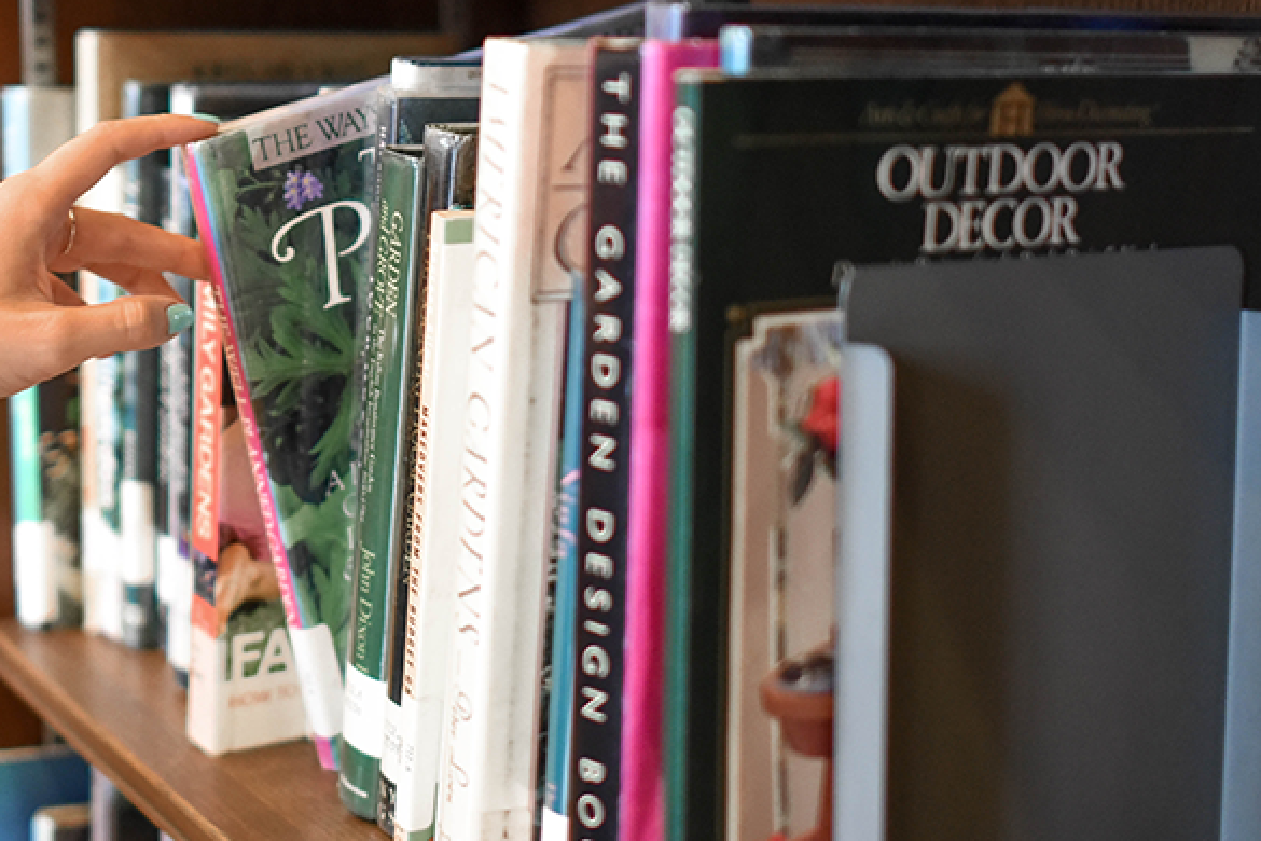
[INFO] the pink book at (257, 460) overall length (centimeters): 23
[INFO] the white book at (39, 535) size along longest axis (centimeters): 25
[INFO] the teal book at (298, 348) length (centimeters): 24
